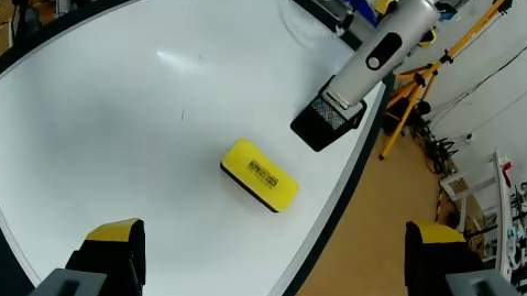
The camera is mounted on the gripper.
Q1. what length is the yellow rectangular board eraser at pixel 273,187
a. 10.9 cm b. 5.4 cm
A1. a.

